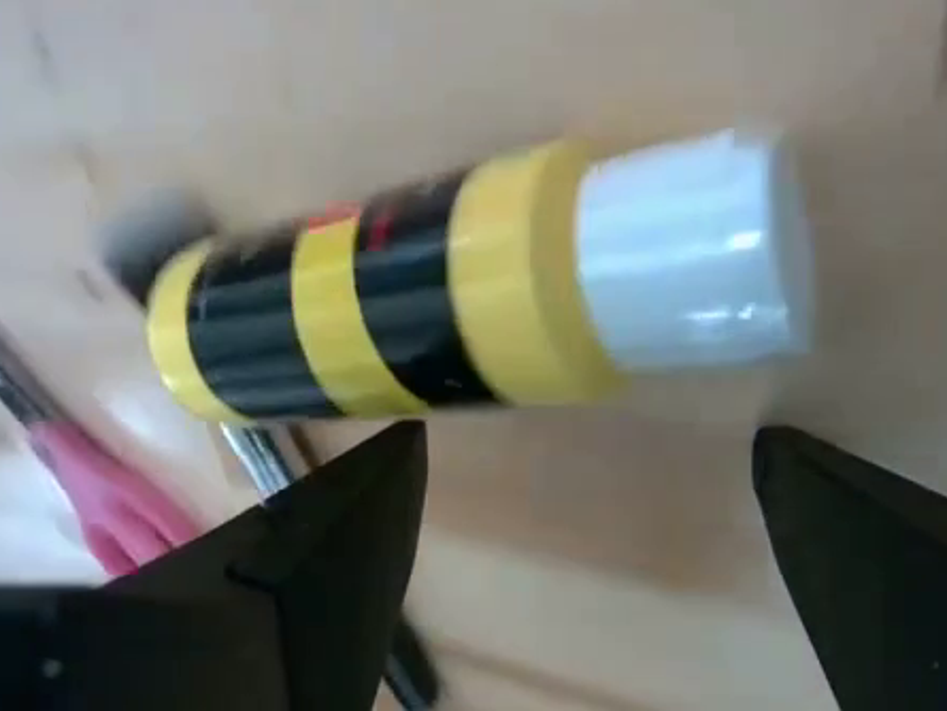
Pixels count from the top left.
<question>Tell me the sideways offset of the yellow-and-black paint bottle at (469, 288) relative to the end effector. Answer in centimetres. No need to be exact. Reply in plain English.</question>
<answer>Roughly 2 cm to the left for the yellow-and-black paint bottle at (469, 288).</answer>
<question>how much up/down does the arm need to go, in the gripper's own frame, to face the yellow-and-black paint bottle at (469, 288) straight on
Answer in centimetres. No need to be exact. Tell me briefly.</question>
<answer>Just 3 cm up.</answer>
